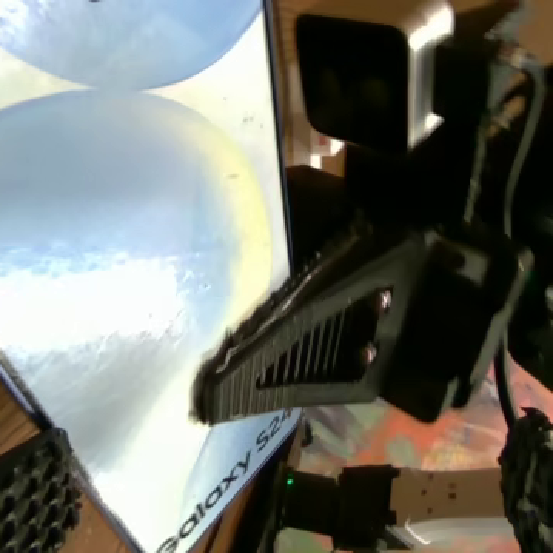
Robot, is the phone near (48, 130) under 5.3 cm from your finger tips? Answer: no
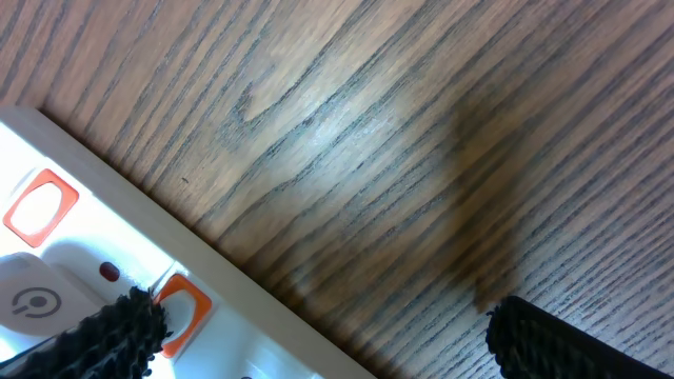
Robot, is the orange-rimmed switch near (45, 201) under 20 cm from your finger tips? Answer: yes
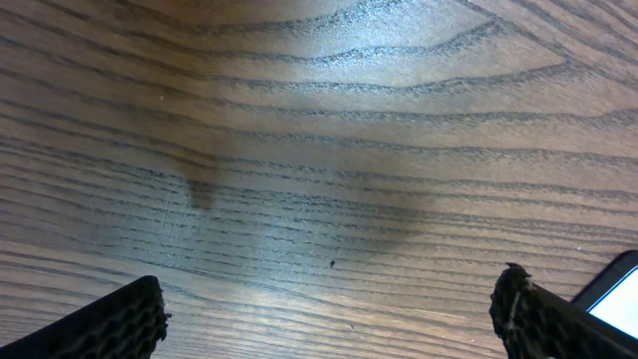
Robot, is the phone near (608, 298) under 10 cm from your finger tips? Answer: no
